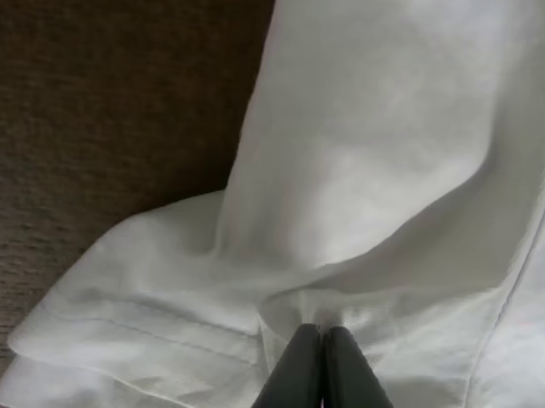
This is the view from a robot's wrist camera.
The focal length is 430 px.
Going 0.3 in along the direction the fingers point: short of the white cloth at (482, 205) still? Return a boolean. True
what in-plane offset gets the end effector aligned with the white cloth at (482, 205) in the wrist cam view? Adjust 1.5 in right and 1.0 in up.
